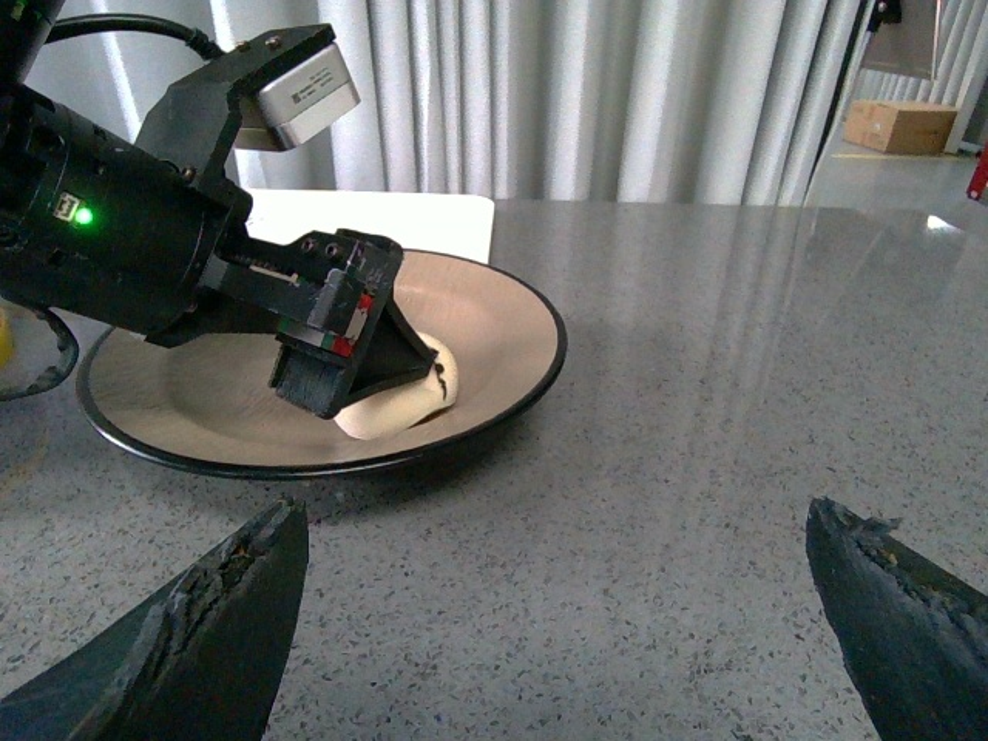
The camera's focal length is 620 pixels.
Need the left-right offset of the plate near column 193, row 408 wrt the fingertips. Answer in cm. Count left as positive. -> +14
How far forward, along the gripper's axis, is the plate near column 193, row 408 from the tips of the jaws (cm)? -> 15
